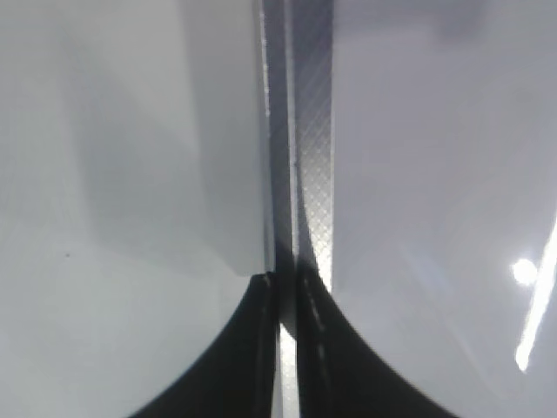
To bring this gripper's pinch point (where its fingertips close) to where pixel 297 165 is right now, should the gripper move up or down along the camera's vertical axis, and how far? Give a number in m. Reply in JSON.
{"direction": "up", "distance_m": 0.041}

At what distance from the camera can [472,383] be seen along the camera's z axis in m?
0.156

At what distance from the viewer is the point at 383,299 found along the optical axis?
0.139 m

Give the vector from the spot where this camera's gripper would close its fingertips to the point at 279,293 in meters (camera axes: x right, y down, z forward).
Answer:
(-0.003, -0.008, -0.014)

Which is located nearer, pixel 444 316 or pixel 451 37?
pixel 451 37

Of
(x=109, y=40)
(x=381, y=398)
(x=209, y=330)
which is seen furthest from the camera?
(x=209, y=330)

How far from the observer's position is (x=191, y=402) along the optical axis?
6.4 cm

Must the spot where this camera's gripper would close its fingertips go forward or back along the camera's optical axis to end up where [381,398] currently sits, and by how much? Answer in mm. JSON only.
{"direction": "back", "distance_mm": 55}

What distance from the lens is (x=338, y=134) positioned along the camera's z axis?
11.5 cm

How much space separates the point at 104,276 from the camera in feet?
0.433

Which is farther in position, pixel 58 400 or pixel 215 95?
pixel 58 400

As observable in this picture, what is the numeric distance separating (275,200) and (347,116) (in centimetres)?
3.1

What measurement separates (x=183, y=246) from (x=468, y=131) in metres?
0.086

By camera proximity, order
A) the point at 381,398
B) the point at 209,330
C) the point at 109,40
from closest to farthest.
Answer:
the point at 381,398 < the point at 109,40 < the point at 209,330

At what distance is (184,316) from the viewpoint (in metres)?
0.140

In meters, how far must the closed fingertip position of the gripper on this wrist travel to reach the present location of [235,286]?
0.022

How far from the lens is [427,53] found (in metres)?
0.106

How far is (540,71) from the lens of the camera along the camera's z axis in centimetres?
10.8

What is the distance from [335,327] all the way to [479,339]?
85mm

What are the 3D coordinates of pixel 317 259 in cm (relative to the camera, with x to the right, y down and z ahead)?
(1.1, 1.9, 13.1)

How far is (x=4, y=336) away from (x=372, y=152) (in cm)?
13.2

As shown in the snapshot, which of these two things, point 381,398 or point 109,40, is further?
point 109,40

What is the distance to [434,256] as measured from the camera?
0.133m

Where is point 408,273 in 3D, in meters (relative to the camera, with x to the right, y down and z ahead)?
(0.040, 0.025, 0.136)

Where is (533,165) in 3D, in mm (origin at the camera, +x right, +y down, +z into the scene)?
(70, -8, 119)

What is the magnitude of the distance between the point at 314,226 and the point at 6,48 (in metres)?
0.091

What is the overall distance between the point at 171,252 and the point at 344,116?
0.212ft
